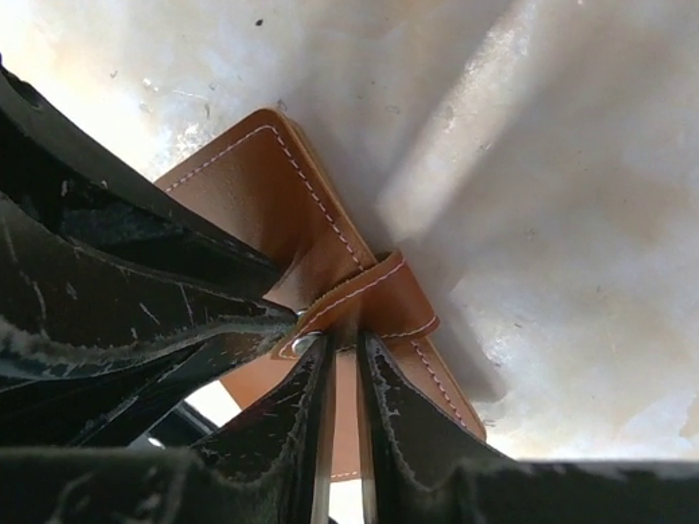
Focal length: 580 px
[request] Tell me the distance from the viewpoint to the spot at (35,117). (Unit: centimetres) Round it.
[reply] 8 centimetres
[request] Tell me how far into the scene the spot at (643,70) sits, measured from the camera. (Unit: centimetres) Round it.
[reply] 10 centimetres
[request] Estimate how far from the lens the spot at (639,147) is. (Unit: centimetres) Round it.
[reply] 11 centimetres
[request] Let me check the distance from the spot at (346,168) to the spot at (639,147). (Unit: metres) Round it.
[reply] 0.06 metres
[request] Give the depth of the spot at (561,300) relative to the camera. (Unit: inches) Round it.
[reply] 5 inches
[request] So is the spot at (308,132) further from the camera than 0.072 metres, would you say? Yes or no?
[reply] Yes
